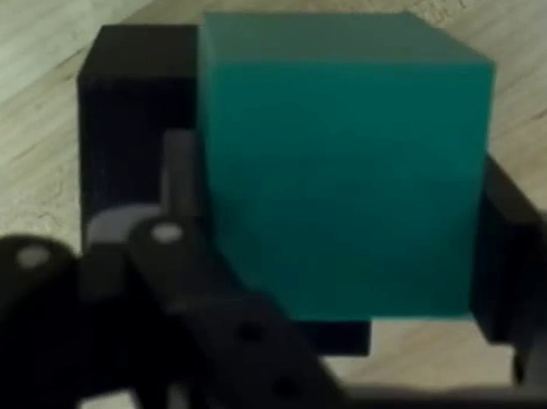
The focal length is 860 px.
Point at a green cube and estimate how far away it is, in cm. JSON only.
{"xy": [341, 95], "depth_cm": 13.9}
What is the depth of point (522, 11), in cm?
24.5
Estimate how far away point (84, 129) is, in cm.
18.3
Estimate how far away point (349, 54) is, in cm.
14.4
